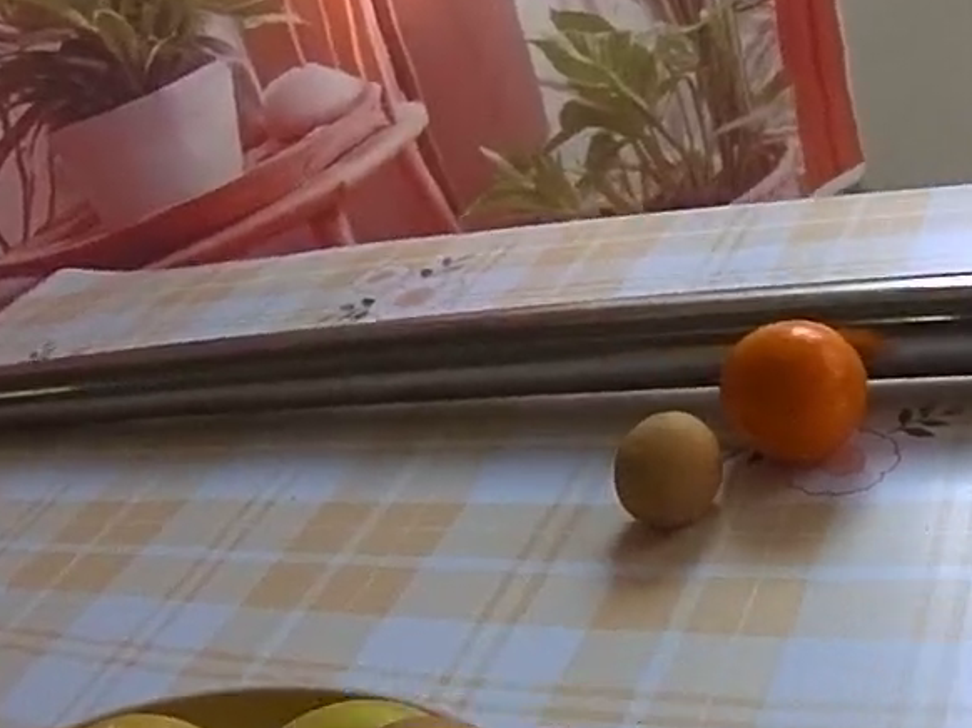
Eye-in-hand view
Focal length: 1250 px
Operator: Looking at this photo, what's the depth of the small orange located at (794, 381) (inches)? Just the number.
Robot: 11.6
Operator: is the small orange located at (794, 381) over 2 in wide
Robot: No.
